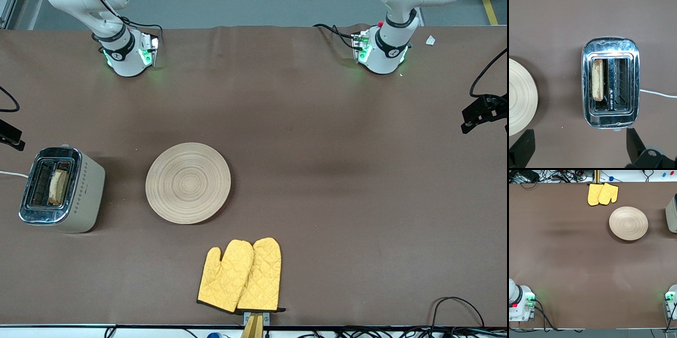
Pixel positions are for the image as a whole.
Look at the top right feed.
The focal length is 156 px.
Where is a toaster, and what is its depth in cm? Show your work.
Pixel: (610, 116)
Endpoints: (610, 36), (611, 128)
Size in the image = sqrt((611 - 610)**2 + (128 - 36)**2) = 92 px
Real size ~ 24.4 cm
Distance = focal length * real size / size in the image = 156 * 24.4 / 92 = 41.4 cm
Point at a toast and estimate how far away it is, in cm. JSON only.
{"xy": [598, 80], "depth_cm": 41.0}
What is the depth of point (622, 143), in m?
0.614
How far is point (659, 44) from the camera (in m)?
0.584
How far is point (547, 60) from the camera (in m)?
0.582
